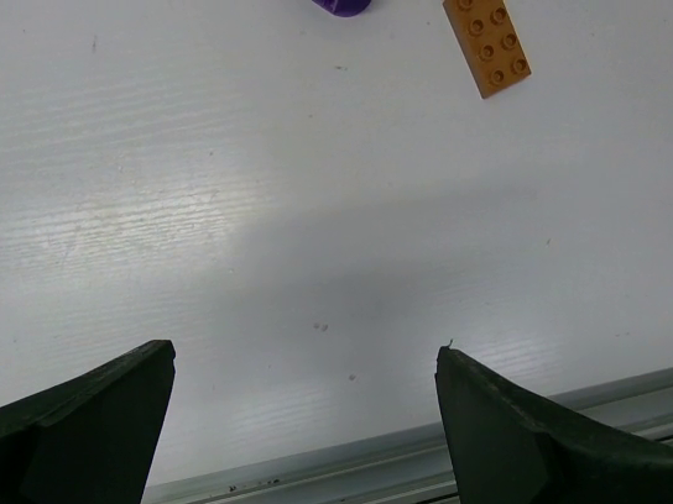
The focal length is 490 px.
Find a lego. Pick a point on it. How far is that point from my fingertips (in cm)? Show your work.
Where the fingertips would meet: at (301, 355), depth ≈ 14.9 cm
Lego: at (483, 25), depth ≈ 28.8 cm
Ahead = object depth − fingertip depth = 28.8 − 14.9 = 13.9 cm
Right of the fingertips ≈ 10.3 cm
Down from the fingertips ≈ -18.2 cm
Straight-line distance = √(ahead² + right² + down²) = √(13.9² + 10.3² + (-18.2)²) = 25.1 cm
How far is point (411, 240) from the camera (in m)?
0.314
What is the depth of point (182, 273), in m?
0.298
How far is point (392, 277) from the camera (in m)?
0.316
